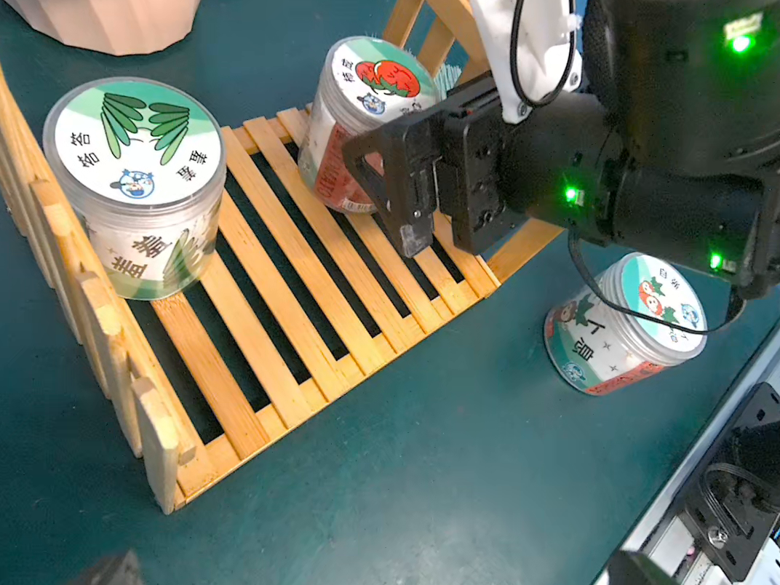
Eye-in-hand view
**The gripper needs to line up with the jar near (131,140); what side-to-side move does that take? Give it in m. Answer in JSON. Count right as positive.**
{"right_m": -0.116}

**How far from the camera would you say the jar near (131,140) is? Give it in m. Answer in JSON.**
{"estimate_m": 0.237}

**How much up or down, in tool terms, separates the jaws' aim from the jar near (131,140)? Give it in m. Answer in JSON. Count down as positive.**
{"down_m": -0.040}

